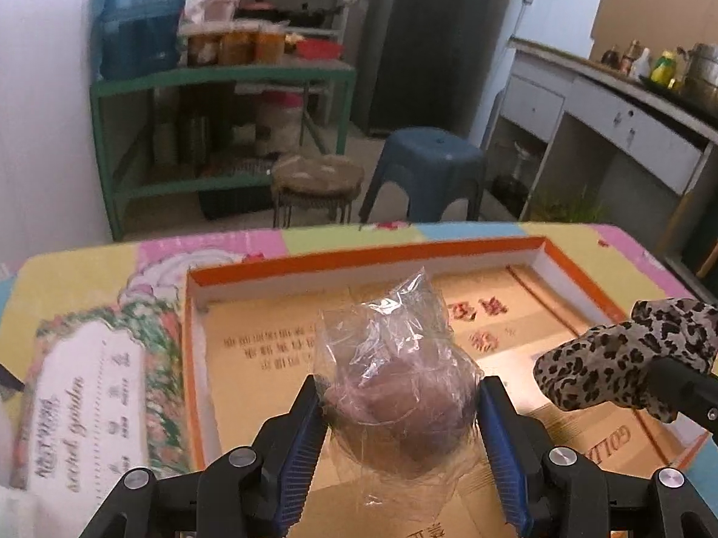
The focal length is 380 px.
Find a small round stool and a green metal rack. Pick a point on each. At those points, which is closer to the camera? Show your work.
Small round stool: at (327, 183), depth ~ 87.6 cm
Green metal rack: at (125, 183), depth ~ 103.8 cm
Comparison: 87.6 < 103.8
Answer: small round stool
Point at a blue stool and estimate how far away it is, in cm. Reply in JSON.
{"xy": [438, 169], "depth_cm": 96.4}
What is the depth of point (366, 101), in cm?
199.0
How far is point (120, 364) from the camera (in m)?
0.12
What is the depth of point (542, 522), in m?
0.06
